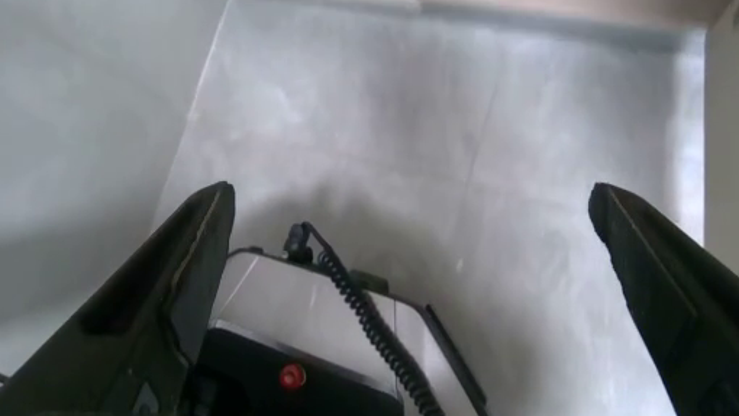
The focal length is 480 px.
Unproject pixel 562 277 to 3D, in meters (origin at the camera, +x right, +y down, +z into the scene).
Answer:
(0.288, 0.104, 0.703)

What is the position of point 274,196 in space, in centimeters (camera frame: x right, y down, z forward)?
(-17.2, -2.1, 87.3)

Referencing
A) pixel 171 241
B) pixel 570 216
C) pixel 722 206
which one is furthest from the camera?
pixel 570 216

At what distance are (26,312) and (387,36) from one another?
0.751 meters

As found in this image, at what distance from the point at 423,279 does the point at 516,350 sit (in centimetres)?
17.5

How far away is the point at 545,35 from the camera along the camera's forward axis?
0.773 m

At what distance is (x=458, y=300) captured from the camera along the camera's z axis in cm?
74.3

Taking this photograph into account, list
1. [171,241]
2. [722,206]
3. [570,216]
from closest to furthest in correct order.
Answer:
[171,241] → [722,206] → [570,216]

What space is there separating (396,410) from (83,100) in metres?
0.658

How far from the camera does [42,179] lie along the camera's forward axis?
2.379 feet

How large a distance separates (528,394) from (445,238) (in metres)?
0.261

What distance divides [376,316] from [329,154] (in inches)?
16.04

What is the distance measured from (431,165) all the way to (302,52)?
0.336m

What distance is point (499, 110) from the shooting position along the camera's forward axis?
0.779m

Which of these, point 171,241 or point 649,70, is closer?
point 171,241

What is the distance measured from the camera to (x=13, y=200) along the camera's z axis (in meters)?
0.697

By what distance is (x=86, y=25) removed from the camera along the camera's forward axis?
2.354 feet

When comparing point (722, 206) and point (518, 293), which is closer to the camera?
point (722, 206)

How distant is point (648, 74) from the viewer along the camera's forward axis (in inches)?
28.30

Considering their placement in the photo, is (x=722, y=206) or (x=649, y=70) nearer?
(x=722, y=206)

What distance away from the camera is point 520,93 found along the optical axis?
30.43 inches

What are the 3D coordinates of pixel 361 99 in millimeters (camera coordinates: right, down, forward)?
(-14, -195, 854)

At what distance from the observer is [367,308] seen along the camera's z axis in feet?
1.704
